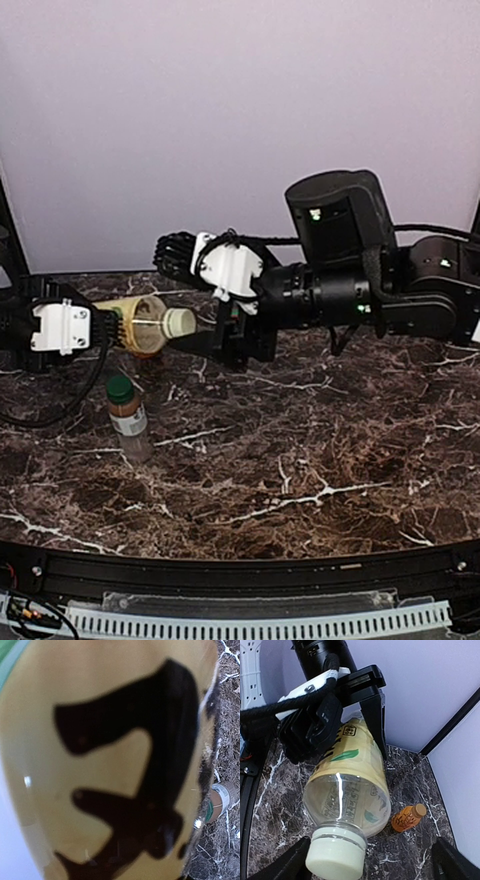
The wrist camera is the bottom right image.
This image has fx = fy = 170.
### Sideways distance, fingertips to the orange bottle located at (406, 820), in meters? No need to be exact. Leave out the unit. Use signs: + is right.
0.09

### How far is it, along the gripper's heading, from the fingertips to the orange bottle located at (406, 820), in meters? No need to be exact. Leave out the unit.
0.28

